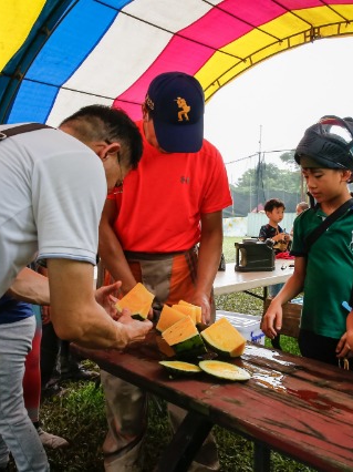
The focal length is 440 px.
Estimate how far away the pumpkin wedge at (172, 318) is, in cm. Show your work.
Opposite edges: (158, 331), (186, 314)
Actual size: about 14.8 cm
Size in pixels = sqrt((186 - 158)^2 + (331 - 314)^2) = 33 px
Depth = focal length * actual size / size in pixels = 440 * 14.8 / 33 = 197.3 cm
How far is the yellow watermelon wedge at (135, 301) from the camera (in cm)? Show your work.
Opposite edges: (144, 285), (119, 312)
Actual size: about 17.1 cm
Size in pixels = sqrt((144 - 119)^2 + (312 - 285)^2) = 37 px
Depth = focal length * actual size / size in pixels = 440 * 17.1 / 37 = 203.4 cm
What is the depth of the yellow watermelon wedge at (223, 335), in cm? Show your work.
Opposite edges: (210, 325), (240, 356)
Actual size: about 18.5 cm
Size in pixels = sqrt((240 - 210)^2 + (356 - 325)^2) = 43 px
Depth = focal length * actual size / size in pixels = 440 * 18.5 / 43 = 189.3 cm
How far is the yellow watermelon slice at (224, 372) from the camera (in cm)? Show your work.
Opposite edges: (198, 364), (250, 377)
Actual size: about 20.3 cm
Size in pixels = sqrt((250 - 198)^2 + (377 - 364)^2) = 54 px
Depth = focal length * actual size / size in pixels = 440 * 20.3 / 54 = 165.4 cm
